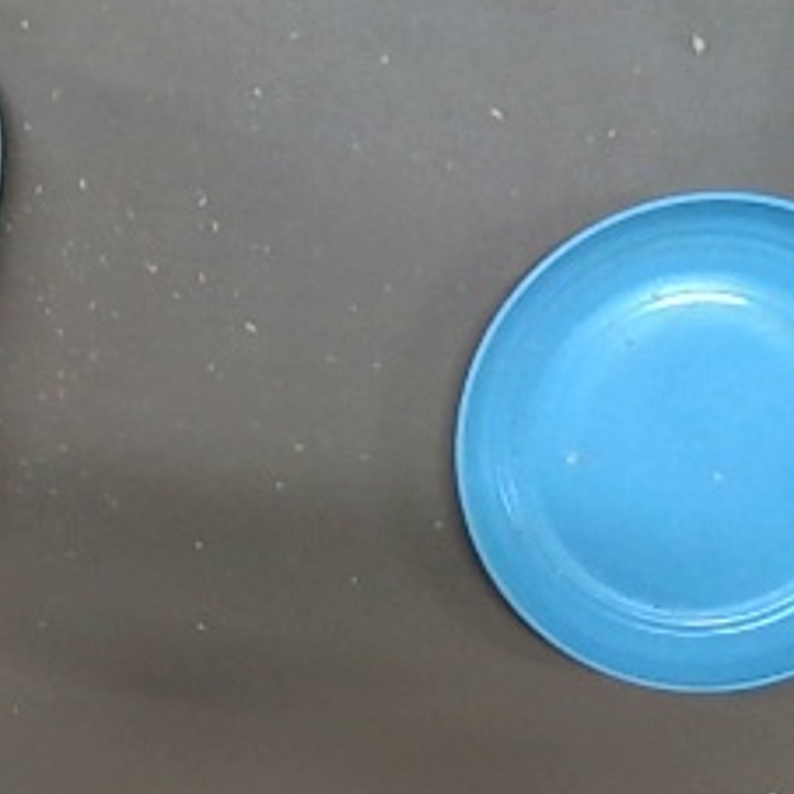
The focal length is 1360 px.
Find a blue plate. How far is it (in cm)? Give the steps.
Position in the image: (711, 414)
Opposite edges: (711, 194), (711, 690)
Size in the image = 690 - 194 = 496 px
True size ≈ 19.6 cm
Depth = focal length * true size / size in the image = 1360 * 19.6 / 496 = 53.7 cm
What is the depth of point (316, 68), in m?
0.53
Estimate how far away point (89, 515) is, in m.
0.57
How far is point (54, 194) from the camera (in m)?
0.54
